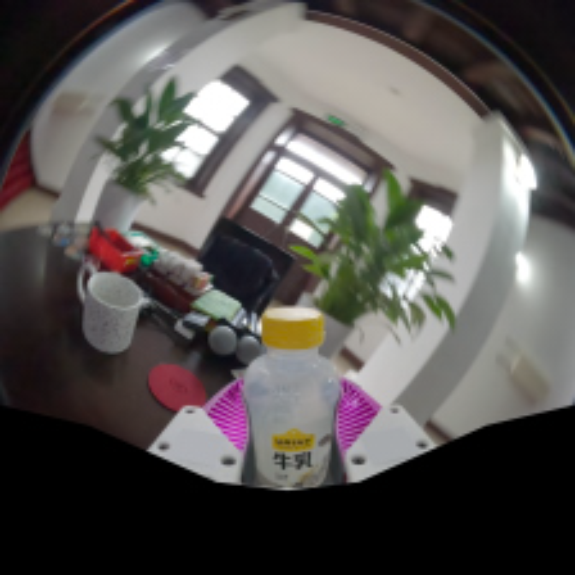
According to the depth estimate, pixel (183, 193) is 9.4ft from the camera.
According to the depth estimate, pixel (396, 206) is 1.4ft from the camera.
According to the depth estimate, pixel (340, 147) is 10.3ft from the camera.
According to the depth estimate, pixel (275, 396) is 0.3ft from the camera.
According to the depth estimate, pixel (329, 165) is 10.8ft from the camera.
